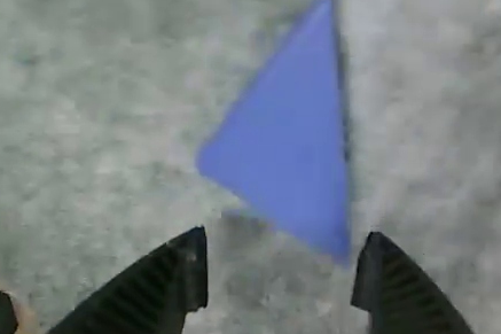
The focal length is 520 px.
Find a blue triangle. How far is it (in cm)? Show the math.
Position in the image: (276, 148)
Endpoints: (209, 140), (343, 130)
Span in the image = √((343 - 209)² + (140 - 130)²) = 134 px
Actual span ≈ 3.1 cm
Distance = focal length × actual span / span in the image = 520 × 3.1 / 134 = 12.0 cm
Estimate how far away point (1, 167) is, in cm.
12.9
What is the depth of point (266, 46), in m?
0.12
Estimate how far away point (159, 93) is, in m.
0.12
